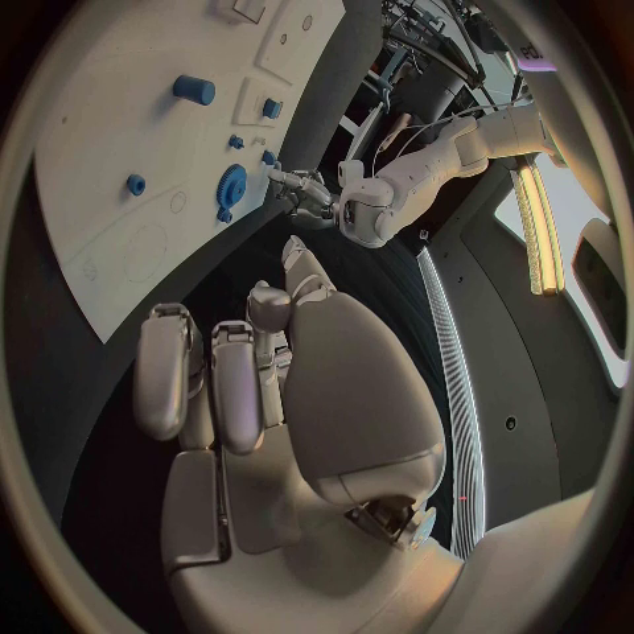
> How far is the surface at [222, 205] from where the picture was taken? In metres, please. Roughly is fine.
0.24 m
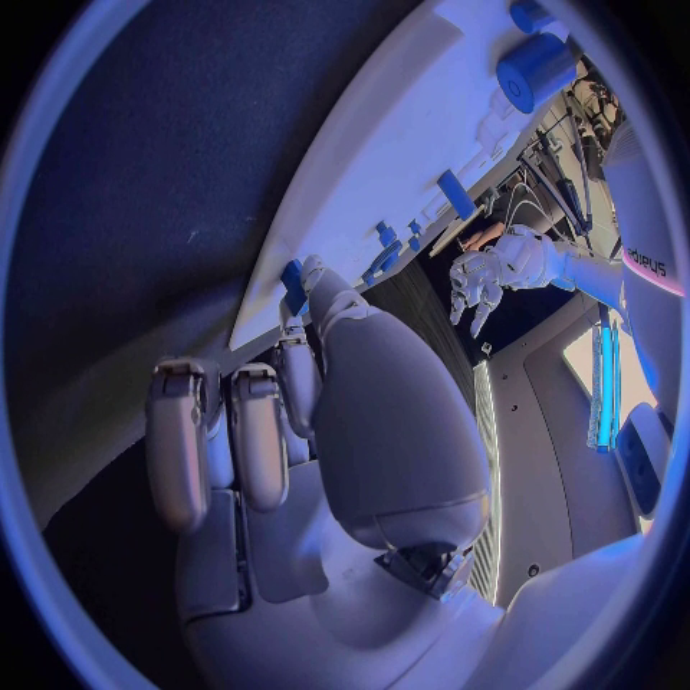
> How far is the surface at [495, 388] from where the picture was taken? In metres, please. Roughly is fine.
2.11 m
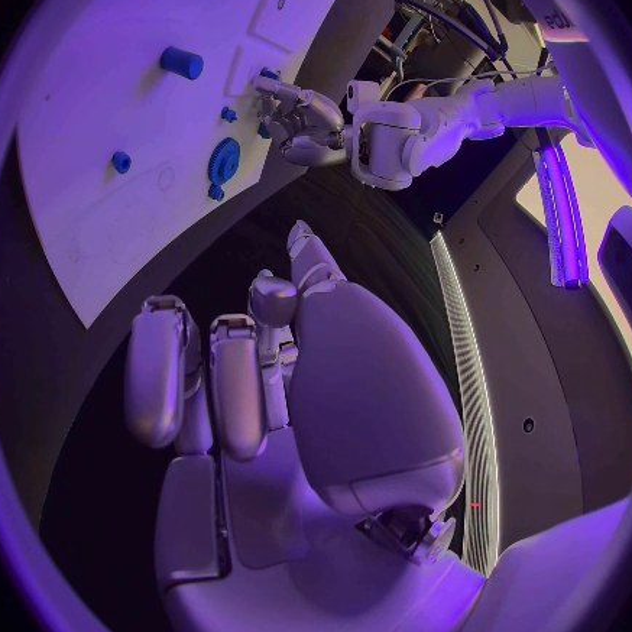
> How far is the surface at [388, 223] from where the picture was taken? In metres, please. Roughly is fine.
2.00 m
